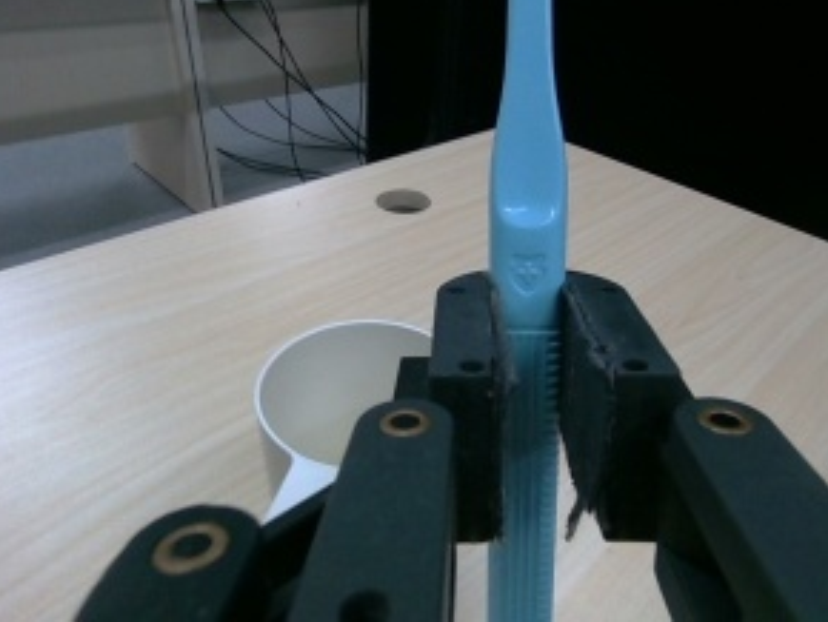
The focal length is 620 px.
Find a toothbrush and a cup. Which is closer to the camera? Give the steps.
Toothbrush: pixel (529, 172), depth ≈ 9.1 cm
Cup: pixel (326, 375), depth ≈ 24.5 cm
Depths: 9.1 < 24.5
Answer: toothbrush
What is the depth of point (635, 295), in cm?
46.0
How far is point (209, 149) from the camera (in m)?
1.71
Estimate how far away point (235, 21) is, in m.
1.57
